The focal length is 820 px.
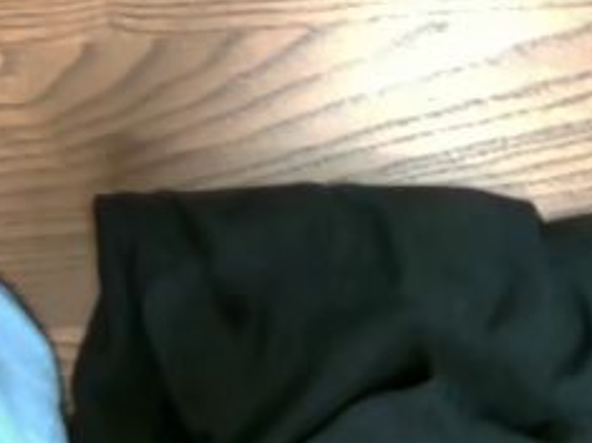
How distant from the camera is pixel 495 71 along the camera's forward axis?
1.128ft

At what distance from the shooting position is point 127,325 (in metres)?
0.351

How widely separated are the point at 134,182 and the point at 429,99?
0.129 m

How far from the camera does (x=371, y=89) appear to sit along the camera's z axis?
1.126 ft

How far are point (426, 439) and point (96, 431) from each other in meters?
0.142

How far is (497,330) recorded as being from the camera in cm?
35.7

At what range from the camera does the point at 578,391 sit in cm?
36.1

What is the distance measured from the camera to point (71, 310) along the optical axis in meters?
0.351

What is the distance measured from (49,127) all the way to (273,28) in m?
0.104

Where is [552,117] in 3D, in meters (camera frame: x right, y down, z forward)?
(0.106, -0.044, 0.347)

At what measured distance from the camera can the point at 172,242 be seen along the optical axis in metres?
0.347

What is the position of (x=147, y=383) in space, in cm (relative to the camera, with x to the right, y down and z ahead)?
(-6.5, 7.0, 35.3)

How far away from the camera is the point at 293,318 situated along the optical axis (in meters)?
0.353

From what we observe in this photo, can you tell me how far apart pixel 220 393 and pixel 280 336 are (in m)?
0.036

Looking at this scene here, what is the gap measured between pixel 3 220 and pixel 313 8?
16.0 cm

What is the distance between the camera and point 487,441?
362mm

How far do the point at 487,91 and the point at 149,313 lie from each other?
0.170 meters

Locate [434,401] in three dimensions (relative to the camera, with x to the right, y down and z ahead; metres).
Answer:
(0.058, 0.077, 0.359)
